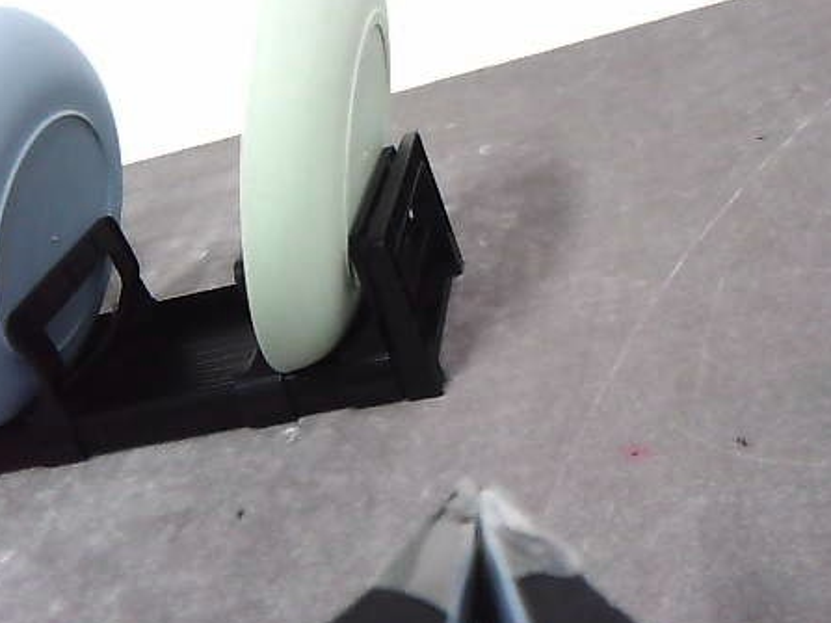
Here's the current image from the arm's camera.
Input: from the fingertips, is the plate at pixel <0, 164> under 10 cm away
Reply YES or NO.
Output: NO.
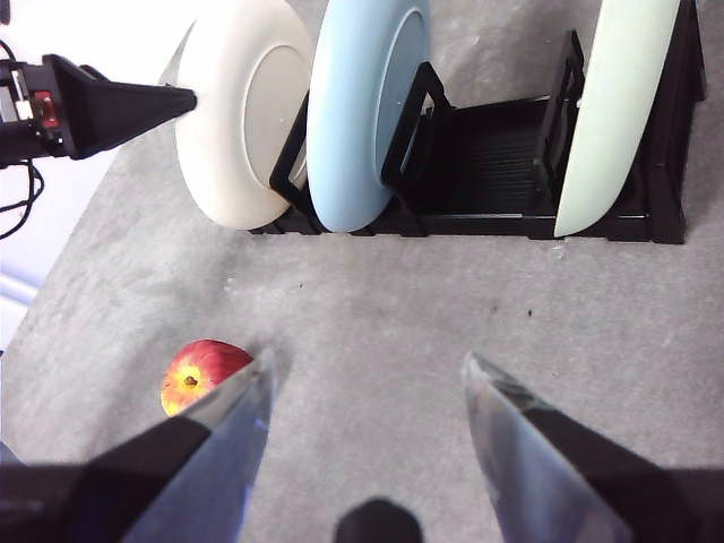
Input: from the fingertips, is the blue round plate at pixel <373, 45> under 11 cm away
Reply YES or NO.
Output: NO.
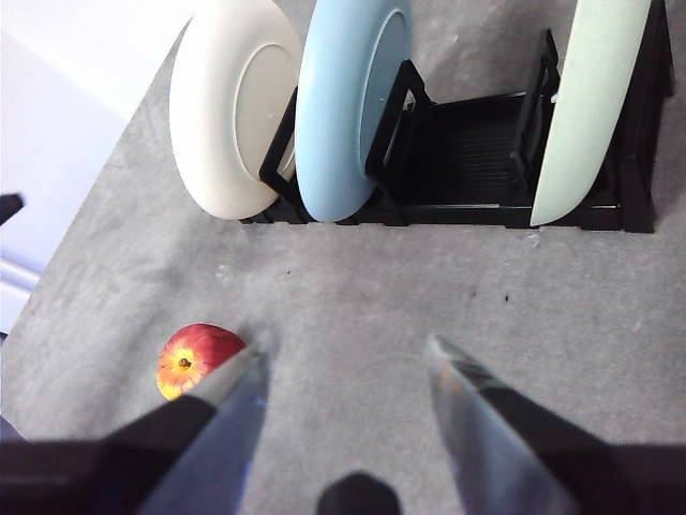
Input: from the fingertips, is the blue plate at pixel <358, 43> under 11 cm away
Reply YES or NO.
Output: NO.
